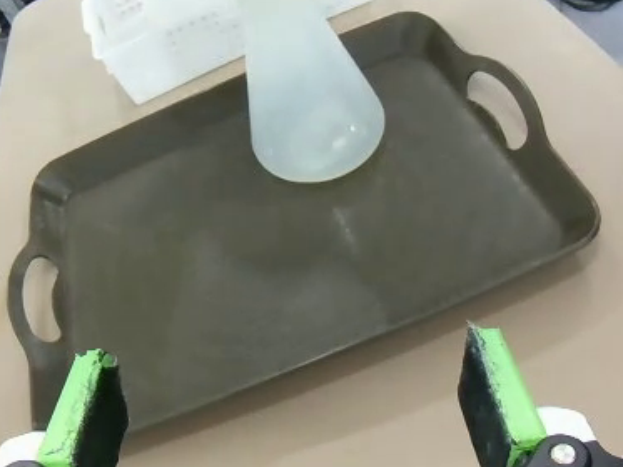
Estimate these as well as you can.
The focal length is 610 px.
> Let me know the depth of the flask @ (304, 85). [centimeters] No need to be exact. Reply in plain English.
The flask @ (304, 85) lies at roughly 39 cm from the camera.
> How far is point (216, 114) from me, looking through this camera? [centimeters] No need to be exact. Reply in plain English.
In camera coordinates, point (216, 114) has a depth of 52 cm.
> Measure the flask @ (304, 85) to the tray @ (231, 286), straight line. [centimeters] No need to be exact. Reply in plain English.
A straight line from the flask @ (304, 85) to the tray @ (231, 286) would be 15 cm long.
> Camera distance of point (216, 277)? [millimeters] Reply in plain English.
The camera is separated from point (216, 277) by 426 mm.
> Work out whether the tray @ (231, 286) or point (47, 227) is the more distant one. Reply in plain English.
Of the tray @ (231, 286) and point (47, 227), the more remote from the camera is point (47, 227).
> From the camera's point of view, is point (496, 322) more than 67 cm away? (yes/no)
No
